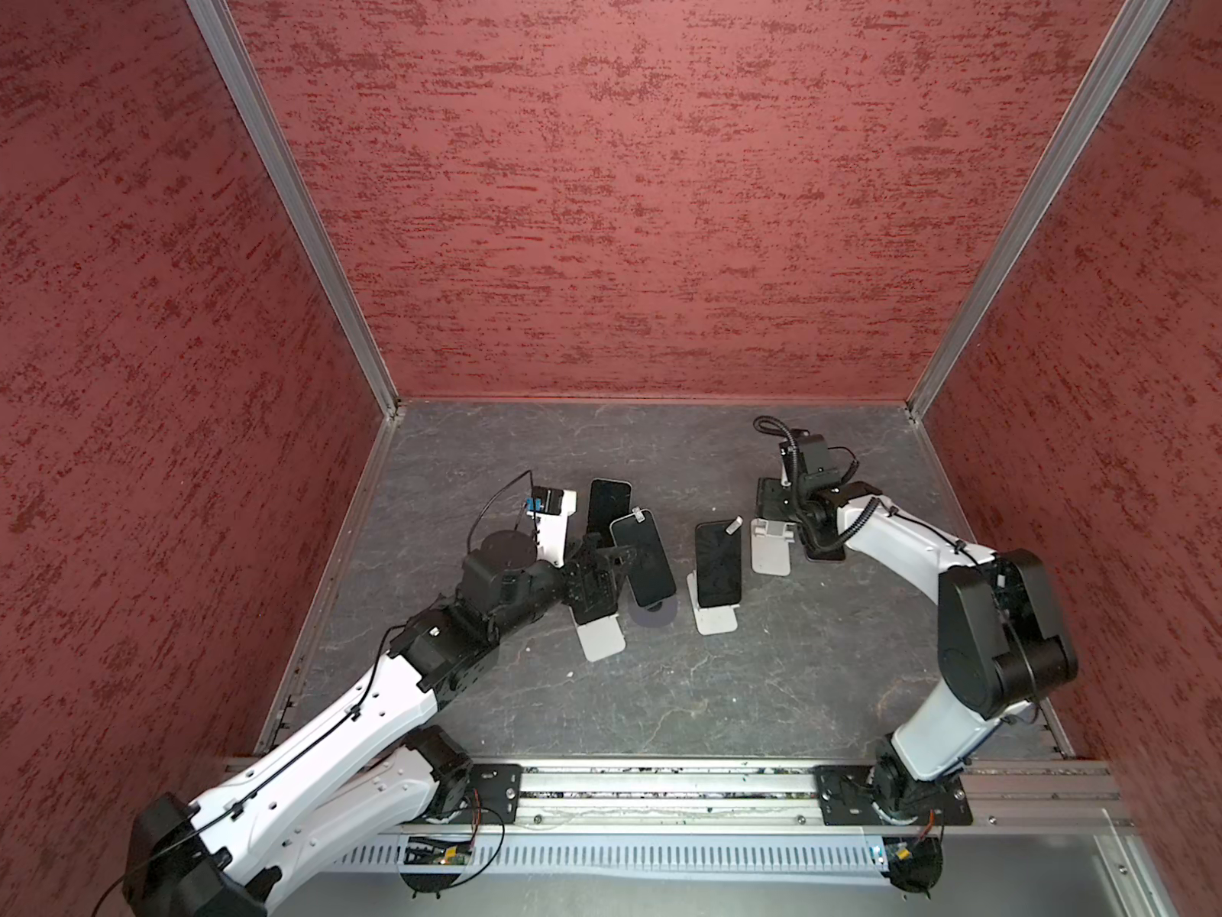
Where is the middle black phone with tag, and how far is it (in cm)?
(720, 544), 85.5 cm
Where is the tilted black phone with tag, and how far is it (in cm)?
(638, 535), 85.9 cm
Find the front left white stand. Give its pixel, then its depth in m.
(600, 637), 0.888 m
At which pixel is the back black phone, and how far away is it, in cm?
(607, 499), 94.4 cm
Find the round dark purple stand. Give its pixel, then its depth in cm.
(658, 614), 92.4 cm
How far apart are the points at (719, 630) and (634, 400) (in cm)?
56.1
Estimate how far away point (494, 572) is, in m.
0.531
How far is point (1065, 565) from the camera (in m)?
0.856
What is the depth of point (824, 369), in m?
1.195
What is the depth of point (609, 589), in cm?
64.7
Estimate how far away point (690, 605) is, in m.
0.932
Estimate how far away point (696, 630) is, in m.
0.904
